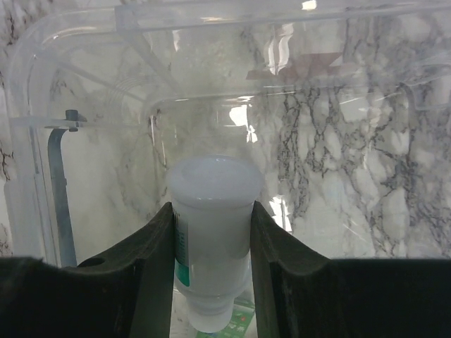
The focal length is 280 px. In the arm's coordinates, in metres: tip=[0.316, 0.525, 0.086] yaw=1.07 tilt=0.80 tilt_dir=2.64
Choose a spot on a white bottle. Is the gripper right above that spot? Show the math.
White bottle: pixel (215, 189)
Where the gripper would land: (216, 207)
Offset right in the image ≈ 0.001 m
Offset up in the image ≈ 0.013 m
Image right, in the arm's axes = (cos(yaw), sin(yaw)) = (cos(1.07), sin(1.07)) = (0.480, 0.877)
Image up, in the arm's axes = (-sin(yaw), cos(yaw)) = (-0.877, 0.480)
Move = offset right × image right + offset up × image up = 0.001 × (0.480, 0.877) + 0.013 × (-0.877, 0.480) = (-0.011, 0.007) m
Target = tip + move = (0.316, 0.525) + (-0.011, 0.007) = (0.305, 0.532) m
Distance to move = √((-0.011)² + 0.007²) = 0.013 m
Lined up (within 0.02 m)? 0.013 < 0.02, so yes
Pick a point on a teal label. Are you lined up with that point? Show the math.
Teal label: pixel (182, 232)
Where the gripper would land: (216, 207)
Offset right in the image ≈ -0.015 m
Offset up in the image ≈ -0.006 m
Image right, in the arm's axes = (cos(yaw), sin(yaw)) = (cos(1.07), sin(1.07)) = (0.480, 0.877)
Image up, in the arm's axes = (-sin(yaw), cos(yaw)) = (-0.877, 0.480)
Move = offset right × image right + offset up × image up = -0.015 × (0.480, 0.877) + (-0.006) × (-0.877, 0.480) = (-0.002, -0.016) m
Target = tip + move = (0.316, 0.525) + (-0.002, -0.016) = (0.314, 0.509) m
Distance to move = √((-0.002)² + (-0.016)²) = 0.016 m
Lined up (within 0.02 m)? 0.016 < 0.02, so yes
